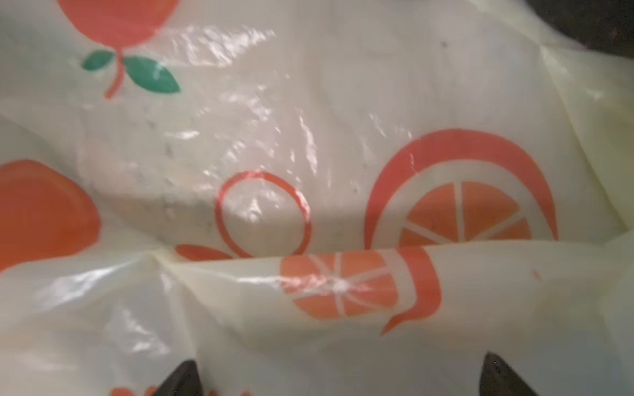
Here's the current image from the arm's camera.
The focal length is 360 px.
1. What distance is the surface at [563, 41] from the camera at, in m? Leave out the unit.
0.11
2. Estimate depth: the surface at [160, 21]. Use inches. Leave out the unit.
5
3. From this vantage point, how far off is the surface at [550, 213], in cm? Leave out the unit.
12
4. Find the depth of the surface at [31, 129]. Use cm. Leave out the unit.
12
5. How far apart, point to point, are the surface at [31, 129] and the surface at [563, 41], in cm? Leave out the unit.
18
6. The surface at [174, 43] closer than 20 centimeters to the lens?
yep
